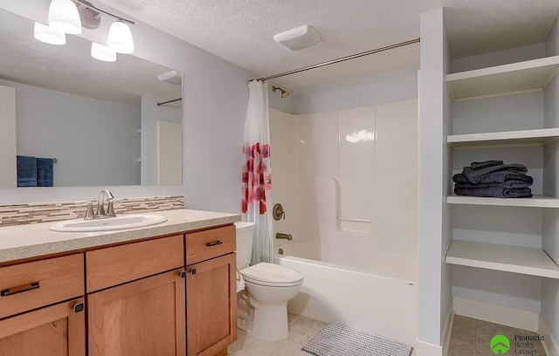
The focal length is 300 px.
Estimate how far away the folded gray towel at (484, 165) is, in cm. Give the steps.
Opposite edges: (470, 167), (502, 160)
Actual size ≈ 22.2 cm
Size in pixels = √((502 - 470)² + (167 - 160)²) = 33 px
Depth = focal length · actual size / size in pixels = 300 · 22.2 / 33 = 201.8 cm
